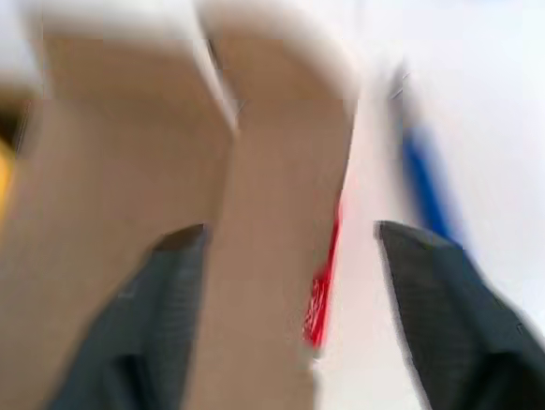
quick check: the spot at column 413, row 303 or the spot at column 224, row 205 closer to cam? The spot at column 413, row 303
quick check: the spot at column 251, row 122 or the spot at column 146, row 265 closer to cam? The spot at column 146, row 265
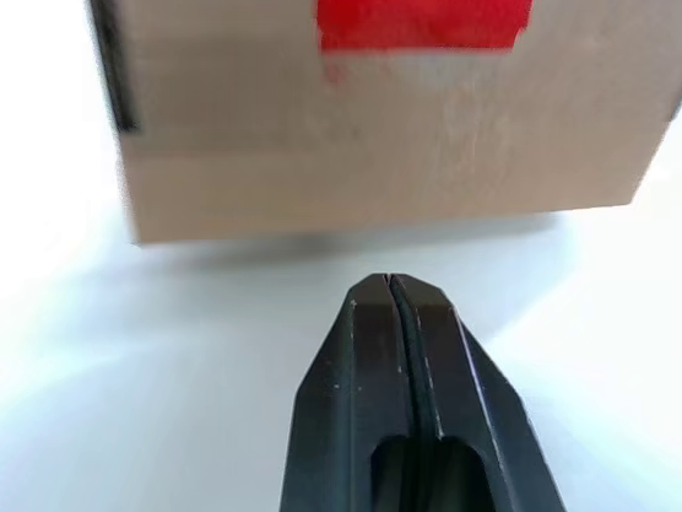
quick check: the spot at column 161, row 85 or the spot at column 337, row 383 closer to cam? The spot at column 337, row 383
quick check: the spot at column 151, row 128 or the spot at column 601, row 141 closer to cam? The spot at column 151, row 128
